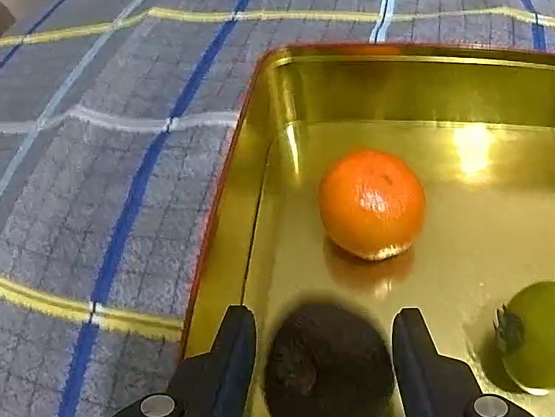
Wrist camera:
[request] Pretend the robot grabs the green tomato near (550,345) and brings it to the mandarin near (372,204). Does the gripper carry it left or right in the frame?
[reply] Left
[request] Is the width of the mandarin near (372,204) smaller than 80 mm? True or false?
[reply] True
[request] Direction in the image for moving the green tomato near (550,345) to the mandarin near (372,204)? Answer up or down.
[reply] Up
